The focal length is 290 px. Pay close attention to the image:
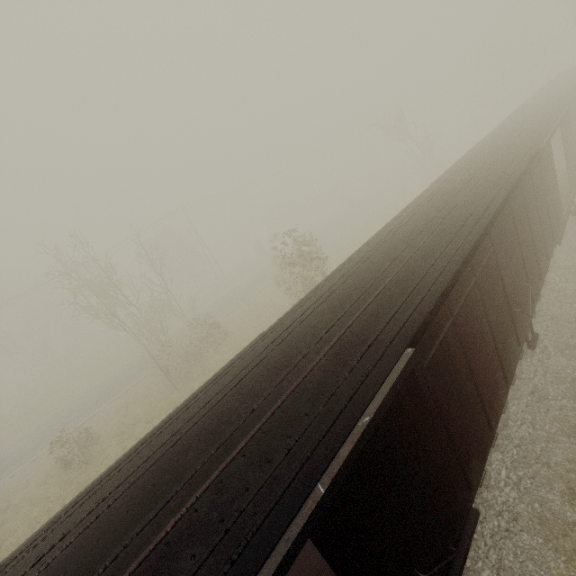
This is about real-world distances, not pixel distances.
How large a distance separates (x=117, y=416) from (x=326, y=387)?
19954 mm

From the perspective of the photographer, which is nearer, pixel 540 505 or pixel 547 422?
pixel 540 505

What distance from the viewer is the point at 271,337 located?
5.84 metres

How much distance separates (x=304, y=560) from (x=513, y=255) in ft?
27.4

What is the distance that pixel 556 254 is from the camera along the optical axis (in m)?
12.1

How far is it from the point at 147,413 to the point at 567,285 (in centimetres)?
2108

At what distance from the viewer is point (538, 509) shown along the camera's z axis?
18.5ft

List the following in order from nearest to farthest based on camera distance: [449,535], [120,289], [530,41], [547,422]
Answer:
1. [449,535]
2. [547,422]
3. [120,289]
4. [530,41]

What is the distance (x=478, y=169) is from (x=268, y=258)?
3357 cm

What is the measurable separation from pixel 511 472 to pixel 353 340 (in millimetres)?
5393

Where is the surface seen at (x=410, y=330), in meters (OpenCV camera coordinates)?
(1.79, 0.62, 4.21)

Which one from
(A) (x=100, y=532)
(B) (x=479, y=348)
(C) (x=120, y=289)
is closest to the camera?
(A) (x=100, y=532)

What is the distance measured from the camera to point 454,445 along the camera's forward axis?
4730 mm

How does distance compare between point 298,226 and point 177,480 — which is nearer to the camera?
point 177,480

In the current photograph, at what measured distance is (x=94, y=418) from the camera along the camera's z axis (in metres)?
20.7

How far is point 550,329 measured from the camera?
907 cm

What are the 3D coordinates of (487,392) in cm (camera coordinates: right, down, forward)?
(403, 212, 582)

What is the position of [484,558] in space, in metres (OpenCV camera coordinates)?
(3.64, 5.01, 5.34)

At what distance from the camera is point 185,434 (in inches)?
163

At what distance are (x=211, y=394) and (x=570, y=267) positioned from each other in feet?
46.0

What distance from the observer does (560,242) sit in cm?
1056

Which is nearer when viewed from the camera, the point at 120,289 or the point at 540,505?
the point at 540,505
